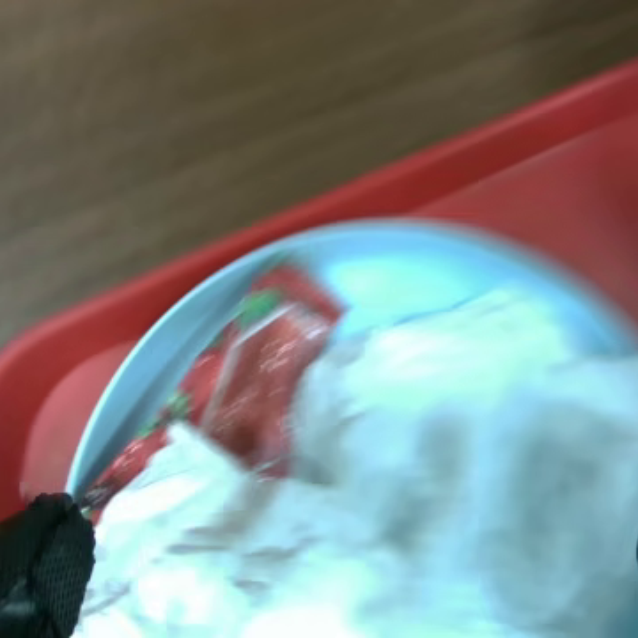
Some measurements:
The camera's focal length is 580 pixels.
Q: Assuming x increases rightward, does the crumpled white paper napkin at [507, 463] have a smaller x-coordinate than the image's centre pixel?
A: no
Q: Compared with the right side of the image, does the left side show less or more of the pale blue plate at [162, 357]?
A: more
Q: Would cropping away the left half of this picture keep the part of the pale blue plate at [162, 357] in view?
A: no
